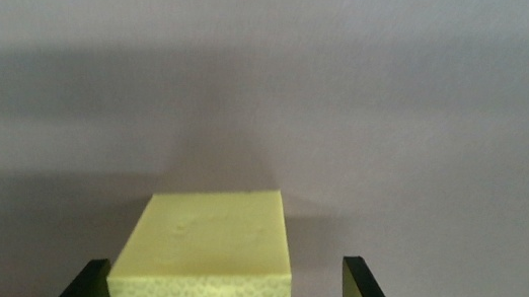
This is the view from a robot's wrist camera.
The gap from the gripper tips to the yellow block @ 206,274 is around 4.5 centimeters.
